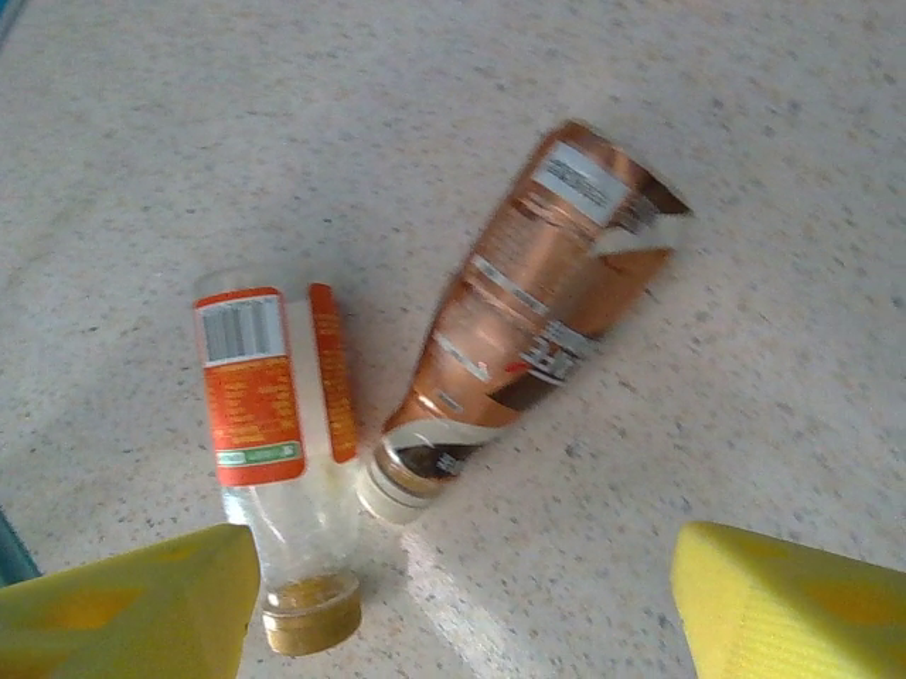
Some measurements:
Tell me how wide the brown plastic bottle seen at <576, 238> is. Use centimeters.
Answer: 5.1 centimeters
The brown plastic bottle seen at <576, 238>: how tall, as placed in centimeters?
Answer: 6.4 centimeters
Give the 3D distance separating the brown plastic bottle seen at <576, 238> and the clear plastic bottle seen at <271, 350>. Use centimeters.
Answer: 12.1 centimeters
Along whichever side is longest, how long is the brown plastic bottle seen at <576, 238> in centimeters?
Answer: 16.1 centimeters
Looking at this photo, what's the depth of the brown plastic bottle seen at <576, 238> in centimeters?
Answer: 17.1 centimeters
